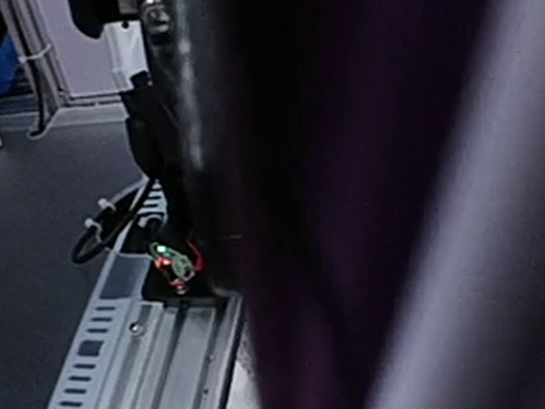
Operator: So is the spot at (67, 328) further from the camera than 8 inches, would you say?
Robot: Yes
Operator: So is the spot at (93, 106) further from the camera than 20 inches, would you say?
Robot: Yes
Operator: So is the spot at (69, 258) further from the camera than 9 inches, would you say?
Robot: Yes
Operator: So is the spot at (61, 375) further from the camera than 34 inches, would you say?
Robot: No
